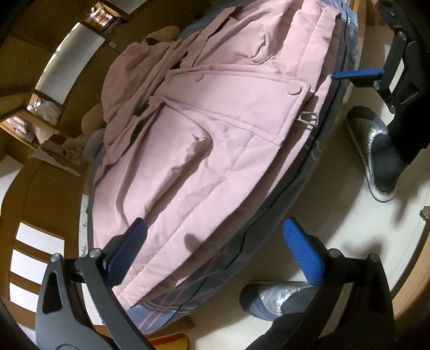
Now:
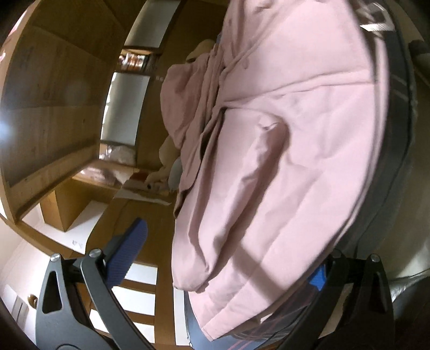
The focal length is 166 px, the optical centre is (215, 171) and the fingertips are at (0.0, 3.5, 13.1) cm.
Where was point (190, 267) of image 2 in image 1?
[114, 231]
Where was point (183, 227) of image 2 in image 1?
[106, 197]
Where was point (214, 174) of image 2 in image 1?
[142, 156]
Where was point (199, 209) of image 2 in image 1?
[125, 183]
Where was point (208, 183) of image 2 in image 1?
[135, 163]
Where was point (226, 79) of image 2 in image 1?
[174, 77]
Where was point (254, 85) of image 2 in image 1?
[197, 99]
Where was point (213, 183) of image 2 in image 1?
[140, 164]
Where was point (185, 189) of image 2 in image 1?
[110, 163]
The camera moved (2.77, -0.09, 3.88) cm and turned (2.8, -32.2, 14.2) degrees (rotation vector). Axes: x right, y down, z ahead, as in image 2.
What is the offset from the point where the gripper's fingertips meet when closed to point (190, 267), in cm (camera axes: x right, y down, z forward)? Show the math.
Same point in image 1: (114, 231)
Lens distortion: too large to triangulate
Estimated depth ≈ 13.1 cm
Right of the camera ≈ -2.3 cm
Down from the camera ≈ 8.6 cm
Offset = (right, down, depth) − fingertips = (-2.3, 8.6, 13.1) − (0.0, 3.5, 13.1) = (-2.3, 5.1, 0.0) cm
Would the fingertips close on that exact spot? no
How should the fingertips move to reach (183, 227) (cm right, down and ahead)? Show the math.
Same point in image 1: (106, 197)
Lens distortion: too large to triangulate
Estimated depth ≈ 19.8 cm
Right of the camera ≈ -3.9 cm
Down from the camera ≈ 7.0 cm
Offset = (right, down, depth) − fingertips = (-3.9, 7.0, 19.8) − (0.0, 3.5, 13.1) = (-3.9, 3.5, 6.7) cm
Would the fingertips close on that exact spot? no
